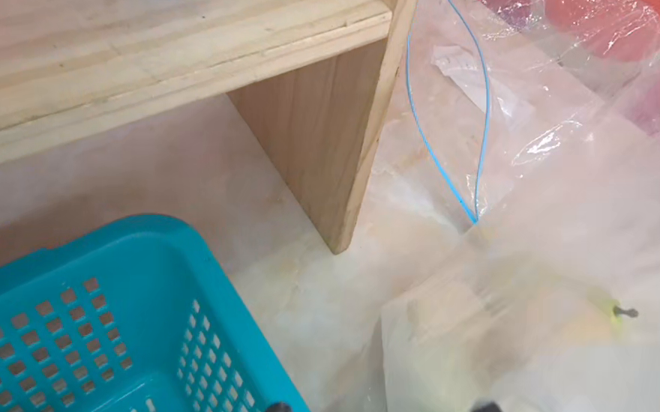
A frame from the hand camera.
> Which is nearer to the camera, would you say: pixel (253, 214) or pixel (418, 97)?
Pixel (253, 214).
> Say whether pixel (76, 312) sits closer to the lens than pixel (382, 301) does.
Yes.
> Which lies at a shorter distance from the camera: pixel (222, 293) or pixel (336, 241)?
Pixel (222, 293).
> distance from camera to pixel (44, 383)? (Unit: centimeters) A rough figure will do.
29 cm.
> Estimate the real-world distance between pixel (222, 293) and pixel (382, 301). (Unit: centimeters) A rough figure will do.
16 cm.
